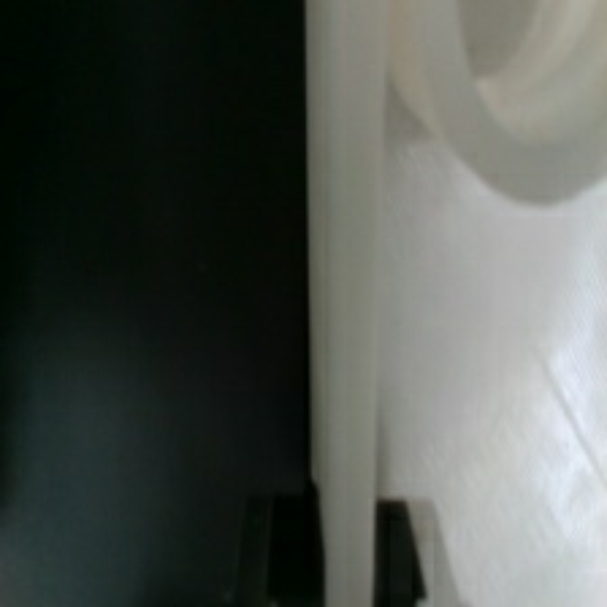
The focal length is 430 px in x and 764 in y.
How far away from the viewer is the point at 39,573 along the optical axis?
10.1cm

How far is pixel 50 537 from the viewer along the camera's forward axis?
99 mm

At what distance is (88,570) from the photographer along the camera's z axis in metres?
0.101

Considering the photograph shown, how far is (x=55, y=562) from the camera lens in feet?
0.329

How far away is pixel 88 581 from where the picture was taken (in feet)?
0.334
